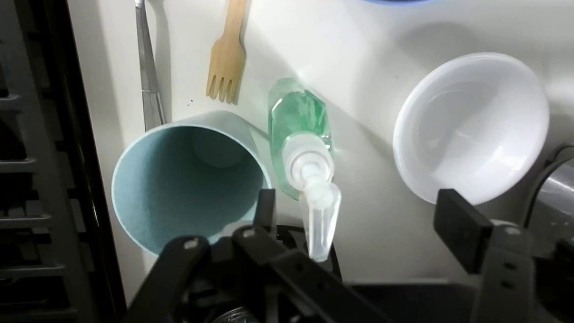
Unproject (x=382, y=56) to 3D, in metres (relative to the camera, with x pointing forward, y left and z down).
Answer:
(0.301, -0.084, -0.092)

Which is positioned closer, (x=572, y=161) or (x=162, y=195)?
(x=162, y=195)

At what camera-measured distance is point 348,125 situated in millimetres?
320

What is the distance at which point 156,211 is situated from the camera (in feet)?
0.751

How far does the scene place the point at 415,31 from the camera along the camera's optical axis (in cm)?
29.5

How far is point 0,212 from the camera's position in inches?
13.46

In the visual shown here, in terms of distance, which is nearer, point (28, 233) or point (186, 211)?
point (186, 211)

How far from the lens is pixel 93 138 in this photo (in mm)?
311

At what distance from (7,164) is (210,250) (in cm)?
25.9

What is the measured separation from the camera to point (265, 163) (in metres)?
0.325

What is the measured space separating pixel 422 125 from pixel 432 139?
0.019 metres

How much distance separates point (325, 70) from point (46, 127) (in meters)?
0.231

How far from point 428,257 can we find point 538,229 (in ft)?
0.376

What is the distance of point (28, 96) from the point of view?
0.866 ft

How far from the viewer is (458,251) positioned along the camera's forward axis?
13.9cm

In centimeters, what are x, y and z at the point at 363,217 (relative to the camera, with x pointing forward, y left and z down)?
(35.4, -7.9, 5.8)

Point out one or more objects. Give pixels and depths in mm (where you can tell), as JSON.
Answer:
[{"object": "spout", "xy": [322, 228]}, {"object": "green pump bottle", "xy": [302, 148], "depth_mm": 190}, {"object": "pale blue tumbler", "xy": [191, 181], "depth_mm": 286}, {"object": "gas range", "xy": [19, 167], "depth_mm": 281}, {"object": "white bowl", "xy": [472, 130], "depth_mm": 324}]

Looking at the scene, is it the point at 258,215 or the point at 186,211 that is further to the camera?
the point at 186,211
